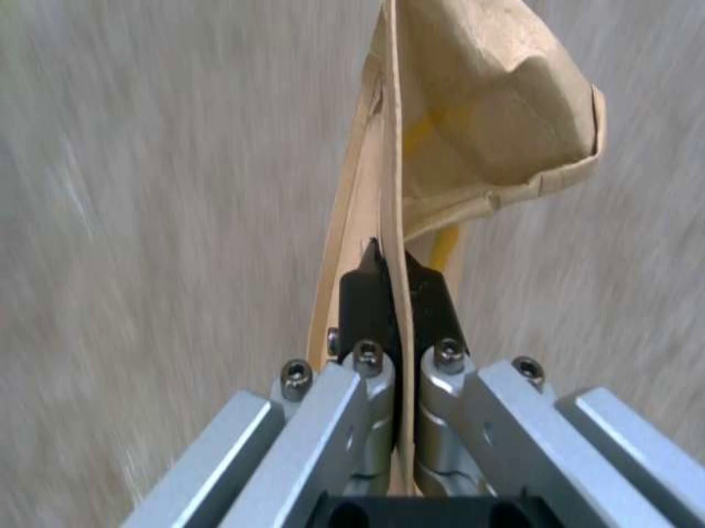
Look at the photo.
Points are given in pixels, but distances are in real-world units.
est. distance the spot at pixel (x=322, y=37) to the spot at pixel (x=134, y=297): 226 mm
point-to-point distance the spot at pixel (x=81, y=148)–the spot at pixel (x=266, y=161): 158 mm
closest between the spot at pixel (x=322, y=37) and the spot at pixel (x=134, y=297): the spot at pixel (x=134, y=297)
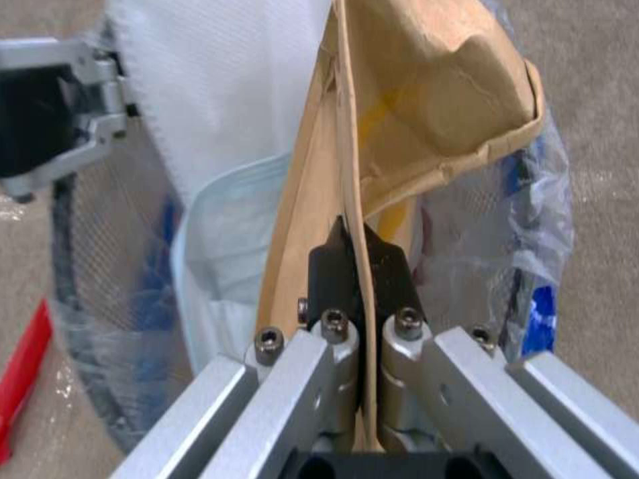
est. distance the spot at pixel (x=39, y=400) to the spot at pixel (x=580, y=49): 989 mm
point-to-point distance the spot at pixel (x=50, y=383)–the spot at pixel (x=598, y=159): 887 mm
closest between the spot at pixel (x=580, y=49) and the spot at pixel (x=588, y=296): the spot at pixel (x=588, y=296)
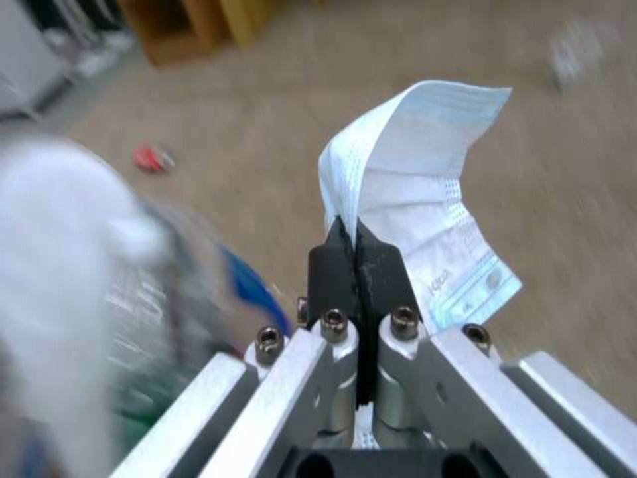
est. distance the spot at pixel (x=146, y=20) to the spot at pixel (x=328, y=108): 1119 mm
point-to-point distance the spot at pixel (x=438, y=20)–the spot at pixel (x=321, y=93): 446 mm
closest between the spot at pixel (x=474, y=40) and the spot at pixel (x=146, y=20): the spot at pixel (x=474, y=40)
